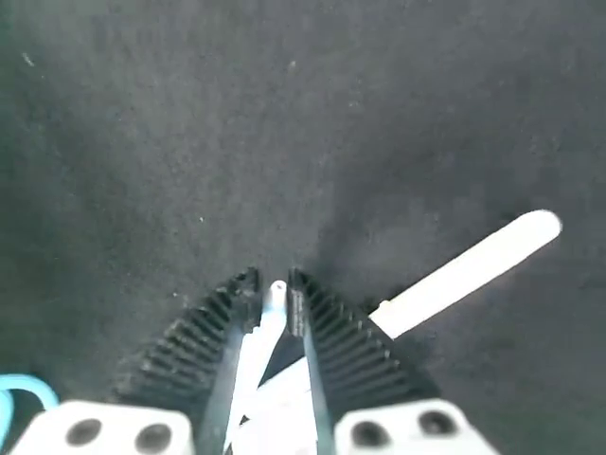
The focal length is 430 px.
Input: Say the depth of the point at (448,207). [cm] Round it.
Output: 15 cm.
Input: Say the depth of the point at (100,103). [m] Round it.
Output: 0.14 m.
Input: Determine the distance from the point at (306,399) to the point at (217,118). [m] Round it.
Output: 0.12 m.
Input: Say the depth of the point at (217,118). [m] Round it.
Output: 0.14 m.
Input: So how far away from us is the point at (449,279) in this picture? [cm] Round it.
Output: 16 cm.
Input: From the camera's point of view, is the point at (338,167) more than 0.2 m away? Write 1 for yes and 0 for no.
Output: 0
